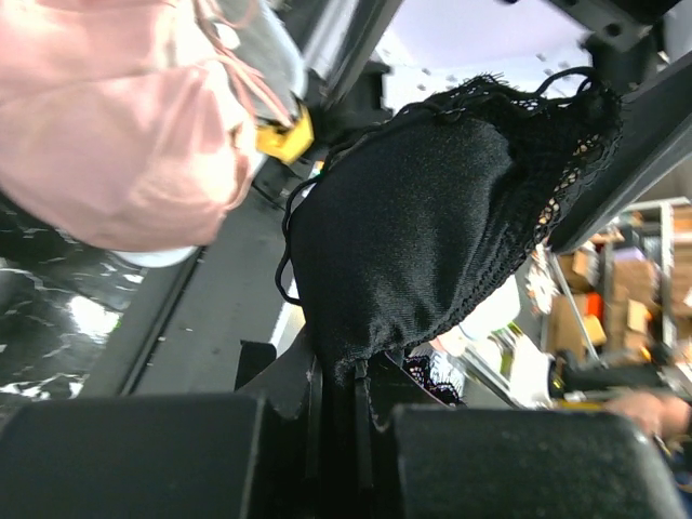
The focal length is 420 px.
[request] What is the Euclidean distance between the spot at pixel (168, 233) and the spot at pixel (573, 210)?
A) 107mm B) 234mm C) 49mm
[reply] B)
[request] What is the Euclidean distance between the spot at pixel (261, 136) and the spot at pixel (615, 278)?
A) 3944mm B) 1997mm C) 1011mm
[reply] A)
[request] What is the Euclidean distance between the spot at pixel (18, 250) and the spot at pixel (416, 197)?
A) 580mm B) 343mm C) 203mm
[reply] B)
[request] Looking at this photo, what's the depth of the spot at pixel (18, 250)?
A) 657mm B) 320mm
[reply] B)
[request] i need the depth for the spot at pixel (416, 197)
A) 109mm B) 65mm C) 305mm D) 183mm
[reply] A)
[request] Find which of the spot at pixel (261, 136) and the spot at pixel (573, 210) lies farther from the camera.
A) the spot at pixel (261, 136) B) the spot at pixel (573, 210)
[reply] A)
